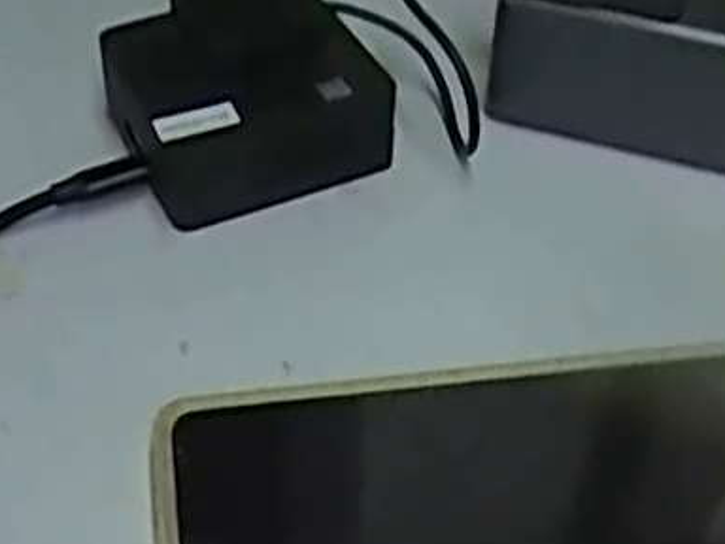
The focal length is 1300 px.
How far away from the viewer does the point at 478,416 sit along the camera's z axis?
1.151 ft

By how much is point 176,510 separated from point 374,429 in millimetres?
58

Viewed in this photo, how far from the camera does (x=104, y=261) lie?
39.7 centimetres

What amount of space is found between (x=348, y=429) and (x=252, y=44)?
0.14 m

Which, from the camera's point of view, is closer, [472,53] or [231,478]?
[231,478]

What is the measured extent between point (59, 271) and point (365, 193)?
0.10 m

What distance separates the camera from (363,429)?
346 mm

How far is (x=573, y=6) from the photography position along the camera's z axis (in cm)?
44.3

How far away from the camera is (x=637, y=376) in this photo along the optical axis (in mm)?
353

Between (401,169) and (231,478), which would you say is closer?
(231,478)

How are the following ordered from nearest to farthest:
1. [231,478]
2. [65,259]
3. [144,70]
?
[231,478], [65,259], [144,70]

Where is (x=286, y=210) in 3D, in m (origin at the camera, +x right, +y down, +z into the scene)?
(-0.025, -0.020, 0.423)

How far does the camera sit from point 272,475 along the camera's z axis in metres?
0.34

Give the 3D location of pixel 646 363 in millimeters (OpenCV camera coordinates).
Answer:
(76, 25, 354)

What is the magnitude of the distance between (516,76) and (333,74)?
73mm

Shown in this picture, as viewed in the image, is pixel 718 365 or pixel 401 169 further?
pixel 401 169

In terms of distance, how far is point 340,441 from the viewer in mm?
344

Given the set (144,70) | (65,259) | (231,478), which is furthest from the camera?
(144,70)

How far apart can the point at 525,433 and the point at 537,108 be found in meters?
0.15

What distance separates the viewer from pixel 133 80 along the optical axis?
43.7cm

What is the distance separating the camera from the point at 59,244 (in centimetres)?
40.4

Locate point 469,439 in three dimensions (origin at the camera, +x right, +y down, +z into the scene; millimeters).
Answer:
(28, 44, 347)
